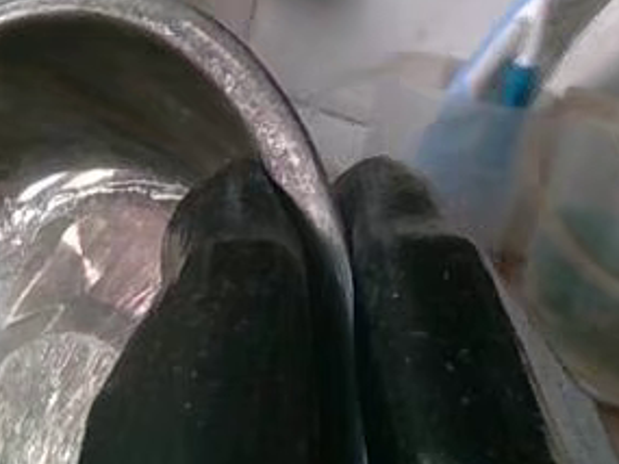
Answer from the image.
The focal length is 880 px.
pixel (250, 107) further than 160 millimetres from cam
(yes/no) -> no
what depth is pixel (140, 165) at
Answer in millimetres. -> 159
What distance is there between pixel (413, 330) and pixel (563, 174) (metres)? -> 0.251
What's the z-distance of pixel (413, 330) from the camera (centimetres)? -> 6.9
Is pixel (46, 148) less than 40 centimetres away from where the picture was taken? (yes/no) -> yes
